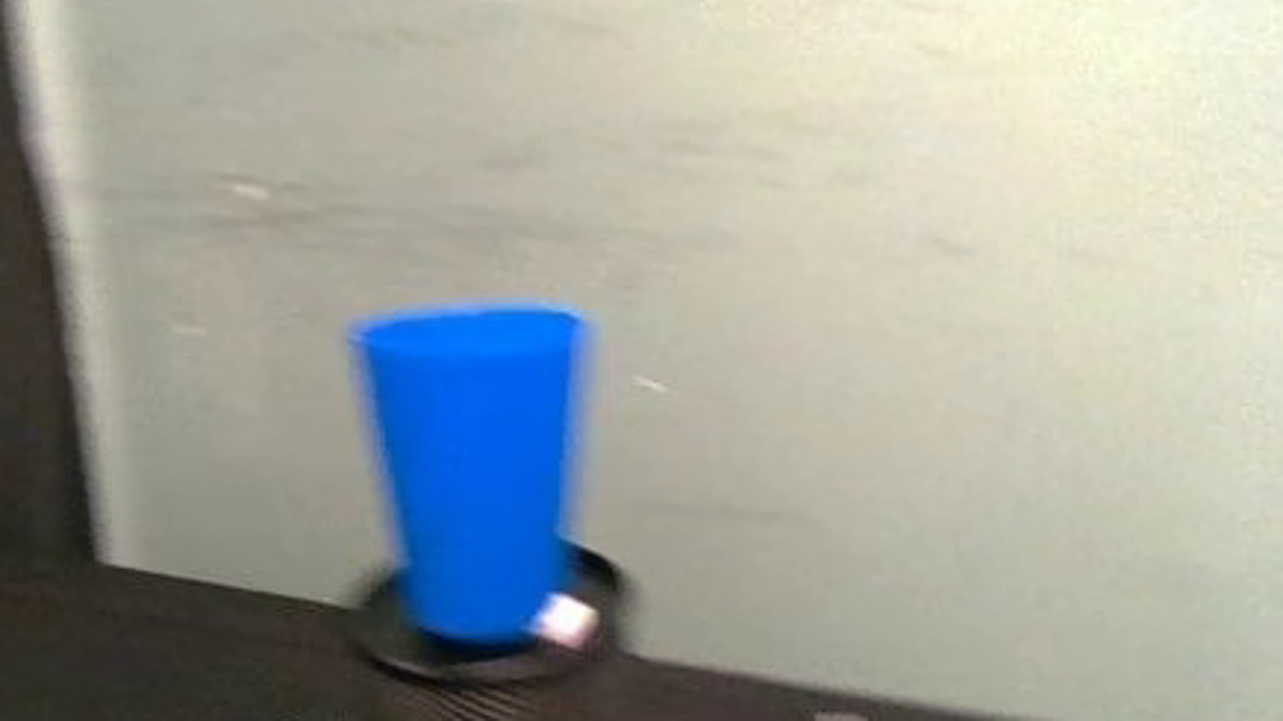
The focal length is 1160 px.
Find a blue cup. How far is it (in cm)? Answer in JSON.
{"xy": [472, 381], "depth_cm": 28.5}
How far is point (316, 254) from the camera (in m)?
0.90
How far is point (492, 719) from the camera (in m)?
0.30
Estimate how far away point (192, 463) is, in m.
1.02
